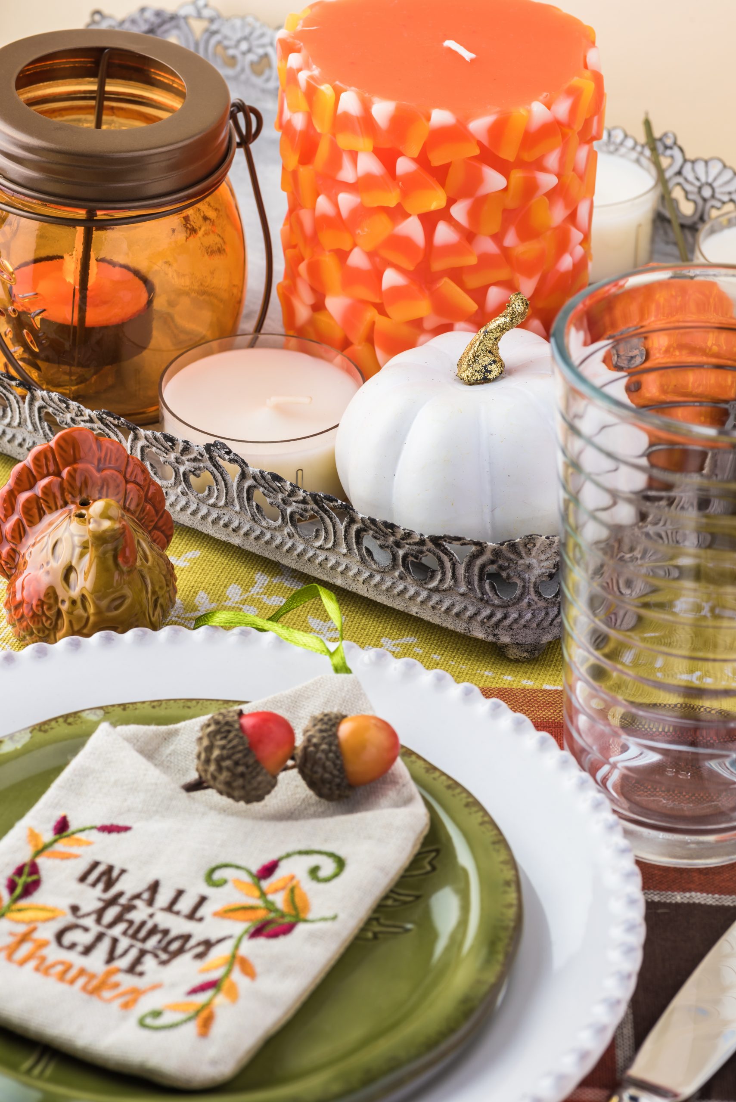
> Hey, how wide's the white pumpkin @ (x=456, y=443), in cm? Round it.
About 8 cm
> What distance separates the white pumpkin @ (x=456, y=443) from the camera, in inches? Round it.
About 24 in
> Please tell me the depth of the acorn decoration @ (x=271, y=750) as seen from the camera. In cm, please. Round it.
About 45 cm
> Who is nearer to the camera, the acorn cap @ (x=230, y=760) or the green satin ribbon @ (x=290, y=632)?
The acorn cap
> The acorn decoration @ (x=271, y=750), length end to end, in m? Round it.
About 0.05 m
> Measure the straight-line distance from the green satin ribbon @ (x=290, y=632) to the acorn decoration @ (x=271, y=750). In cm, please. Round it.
About 8 cm
